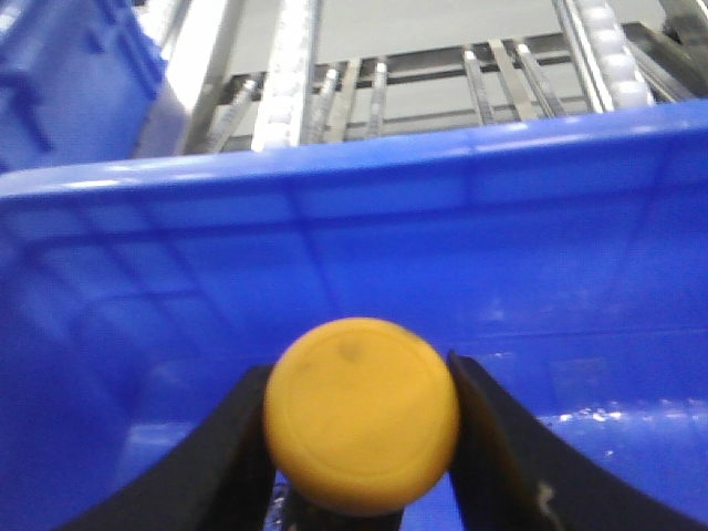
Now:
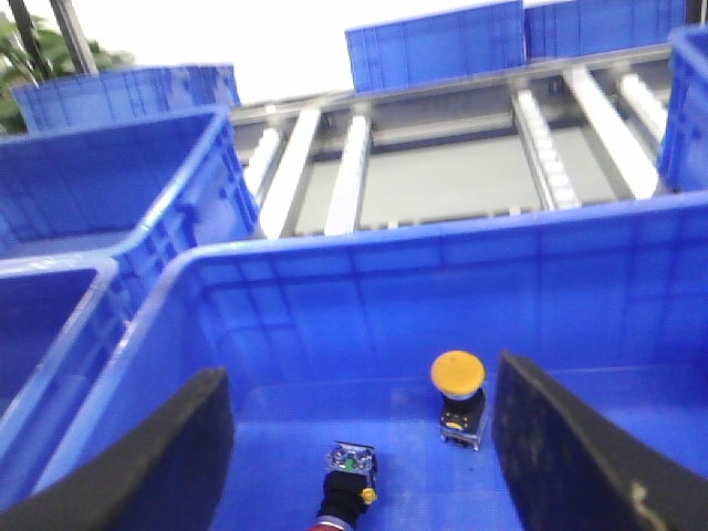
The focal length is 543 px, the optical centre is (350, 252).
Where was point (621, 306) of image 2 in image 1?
out of view
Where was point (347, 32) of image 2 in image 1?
out of view
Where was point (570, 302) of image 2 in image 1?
[680, 257]
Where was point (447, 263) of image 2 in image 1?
[476, 203]
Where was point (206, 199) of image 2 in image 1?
[56, 60]
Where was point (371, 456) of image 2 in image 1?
hidden
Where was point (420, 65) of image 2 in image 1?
out of view
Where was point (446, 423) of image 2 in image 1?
hidden
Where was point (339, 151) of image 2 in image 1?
out of view
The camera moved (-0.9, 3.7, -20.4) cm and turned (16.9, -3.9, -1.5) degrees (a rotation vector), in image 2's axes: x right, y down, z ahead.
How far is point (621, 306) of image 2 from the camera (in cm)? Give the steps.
In image 1: out of view, so can't triangulate
Depth ≈ 42.6 cm
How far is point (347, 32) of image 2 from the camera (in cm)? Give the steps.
In image 1: out of view, so can't triangulate
Depth ≈ 135.2 cm
